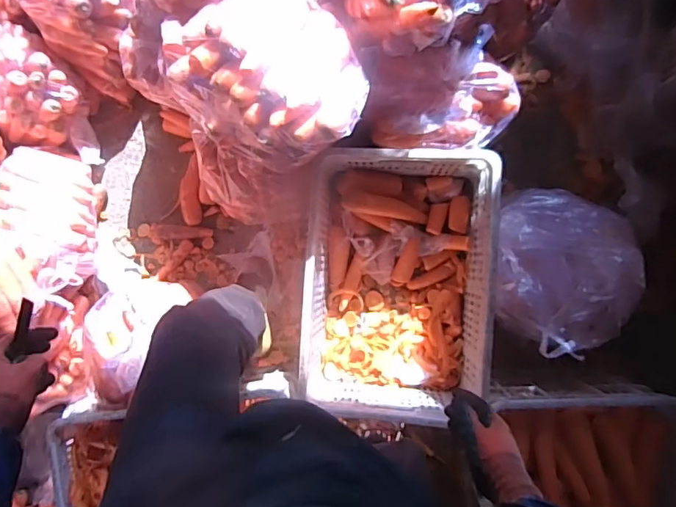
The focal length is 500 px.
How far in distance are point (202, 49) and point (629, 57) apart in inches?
39.76

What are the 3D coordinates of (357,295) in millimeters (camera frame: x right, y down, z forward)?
(46, 103, 1255)

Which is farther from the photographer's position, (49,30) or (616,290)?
(49,30)

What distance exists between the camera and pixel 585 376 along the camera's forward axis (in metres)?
1.209

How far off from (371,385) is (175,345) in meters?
0.649

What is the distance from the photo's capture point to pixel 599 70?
1195 mm

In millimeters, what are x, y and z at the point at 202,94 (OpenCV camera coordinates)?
(-248, -290, 897)

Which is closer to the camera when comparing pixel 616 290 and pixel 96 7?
pixel 616 290

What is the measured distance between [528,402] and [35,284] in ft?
3.401

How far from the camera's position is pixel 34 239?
3.506ft

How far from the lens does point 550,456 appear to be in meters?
1.000

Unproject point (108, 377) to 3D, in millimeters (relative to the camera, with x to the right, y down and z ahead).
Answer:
(-465, 251, 988)

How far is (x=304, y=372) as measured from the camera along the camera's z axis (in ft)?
3.342

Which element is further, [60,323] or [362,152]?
[60,323]

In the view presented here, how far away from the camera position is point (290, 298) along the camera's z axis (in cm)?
129.6

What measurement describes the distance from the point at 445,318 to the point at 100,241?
937 millimetres

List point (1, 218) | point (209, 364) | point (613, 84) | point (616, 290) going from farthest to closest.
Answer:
point (613, 84) > point (1, 218) > point (616, 290) > point (209, 364)

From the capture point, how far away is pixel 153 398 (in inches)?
24.59

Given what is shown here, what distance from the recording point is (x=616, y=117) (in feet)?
3.933

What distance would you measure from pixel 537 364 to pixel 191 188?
95.7 cm

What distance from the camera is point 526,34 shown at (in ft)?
3.396

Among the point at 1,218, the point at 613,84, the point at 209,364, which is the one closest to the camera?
the point at 209,364

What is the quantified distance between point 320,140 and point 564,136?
698mm
